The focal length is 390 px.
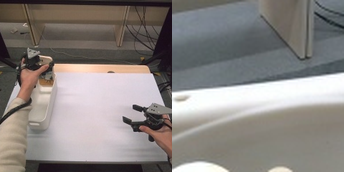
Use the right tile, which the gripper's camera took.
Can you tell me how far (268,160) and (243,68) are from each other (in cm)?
169.7

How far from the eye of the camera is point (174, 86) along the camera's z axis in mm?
1678

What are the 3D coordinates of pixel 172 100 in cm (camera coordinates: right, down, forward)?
(-1.6, 0.3, 7.2)

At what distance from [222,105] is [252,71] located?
1.666 metres

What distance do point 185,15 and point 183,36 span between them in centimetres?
25.4

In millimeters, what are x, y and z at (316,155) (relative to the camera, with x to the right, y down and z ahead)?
(11, 14, 75)

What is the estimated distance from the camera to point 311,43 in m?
1.771

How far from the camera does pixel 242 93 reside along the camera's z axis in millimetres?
73

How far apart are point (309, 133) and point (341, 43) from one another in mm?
1884

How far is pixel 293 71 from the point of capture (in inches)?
67.67

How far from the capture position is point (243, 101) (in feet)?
0.233

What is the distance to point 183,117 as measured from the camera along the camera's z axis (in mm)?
70

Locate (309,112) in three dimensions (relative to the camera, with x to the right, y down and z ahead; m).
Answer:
(0.010, 0.005, 0.071)

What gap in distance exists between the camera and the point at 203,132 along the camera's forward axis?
70 mm

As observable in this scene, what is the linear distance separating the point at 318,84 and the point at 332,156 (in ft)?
0.048

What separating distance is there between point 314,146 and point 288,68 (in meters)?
1.681

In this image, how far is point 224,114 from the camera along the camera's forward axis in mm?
70

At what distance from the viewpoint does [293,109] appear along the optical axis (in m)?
0.071
